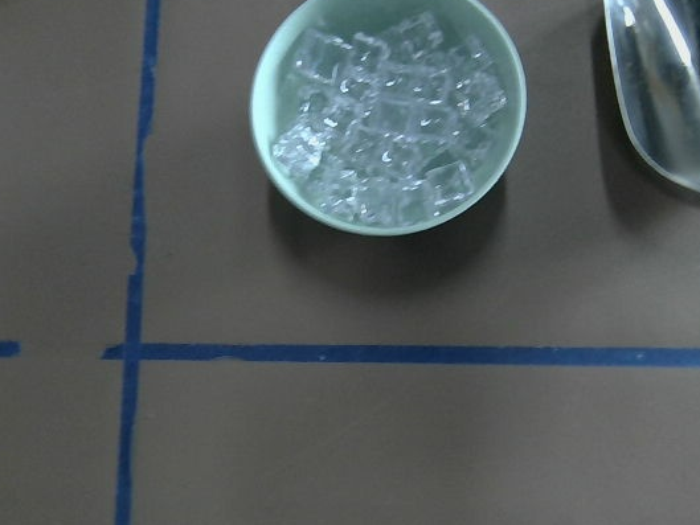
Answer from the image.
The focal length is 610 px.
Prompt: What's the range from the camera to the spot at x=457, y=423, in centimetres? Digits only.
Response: 33.2

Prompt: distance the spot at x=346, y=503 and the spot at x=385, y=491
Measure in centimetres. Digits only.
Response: 2.3

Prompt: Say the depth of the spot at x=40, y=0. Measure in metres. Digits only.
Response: 0.402

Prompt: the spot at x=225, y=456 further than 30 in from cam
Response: no

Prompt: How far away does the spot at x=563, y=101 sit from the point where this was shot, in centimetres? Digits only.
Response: 34.4

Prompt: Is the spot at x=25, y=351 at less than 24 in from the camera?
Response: yes

